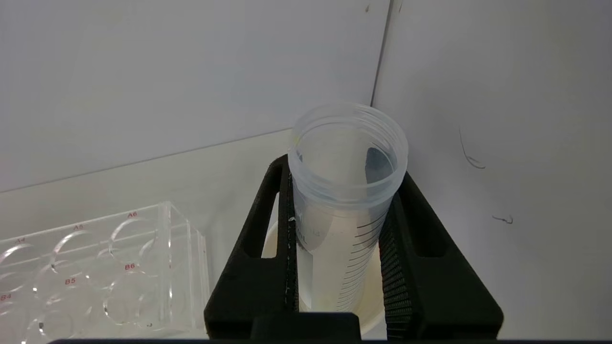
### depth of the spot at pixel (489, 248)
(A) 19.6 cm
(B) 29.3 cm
A

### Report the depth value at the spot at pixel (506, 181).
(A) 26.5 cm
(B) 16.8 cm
B

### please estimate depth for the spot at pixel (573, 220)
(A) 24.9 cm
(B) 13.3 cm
B

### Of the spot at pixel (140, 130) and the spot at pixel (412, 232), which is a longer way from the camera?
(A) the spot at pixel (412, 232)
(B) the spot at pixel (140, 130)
B

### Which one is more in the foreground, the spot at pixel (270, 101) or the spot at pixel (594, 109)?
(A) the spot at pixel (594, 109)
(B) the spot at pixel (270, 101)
A

